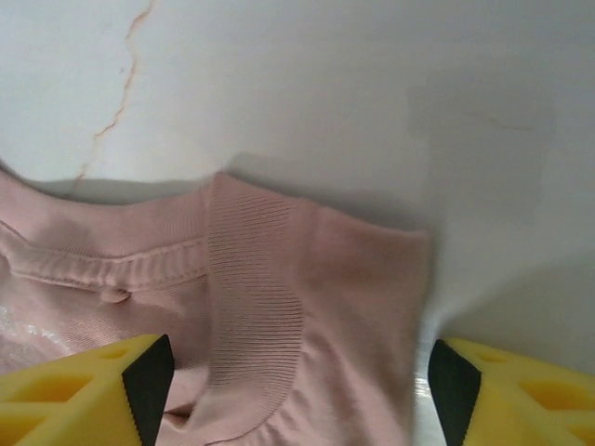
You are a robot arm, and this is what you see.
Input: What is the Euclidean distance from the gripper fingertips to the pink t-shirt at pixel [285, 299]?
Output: Close to 1.4 cm.
